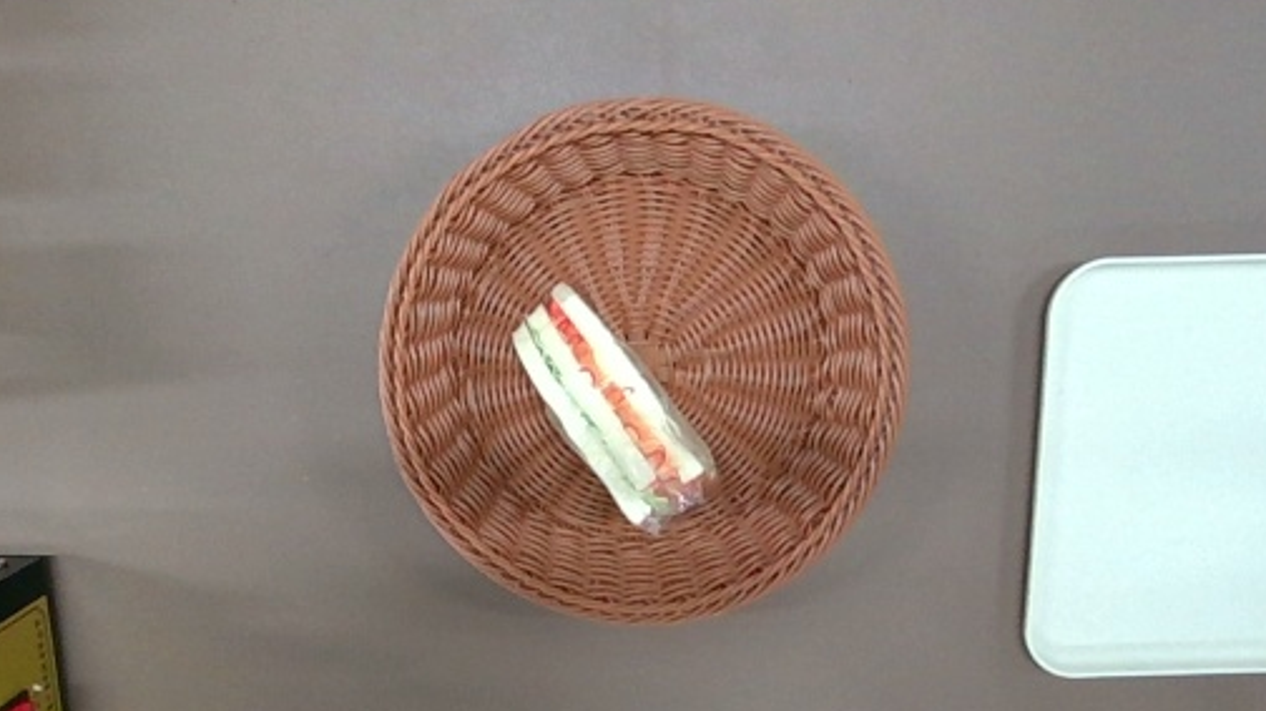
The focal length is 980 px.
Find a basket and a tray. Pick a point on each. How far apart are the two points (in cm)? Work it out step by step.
Basket: at (792, 247), depth ≈ 56.3 cm
Tray: at (1219, 473), depth ≈ 60.5 cm
Difference in the image plane ≈ 30.6 cm
Depth difference = 60.5 − 56.3 = 4.2 cm
Distance = √(difference in the image plane² + depth difference²) = √(30.6² + 4.2²) = 30.9 cm
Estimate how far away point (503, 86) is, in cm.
56.3
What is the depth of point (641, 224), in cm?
56.5
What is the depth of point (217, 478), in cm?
61.6
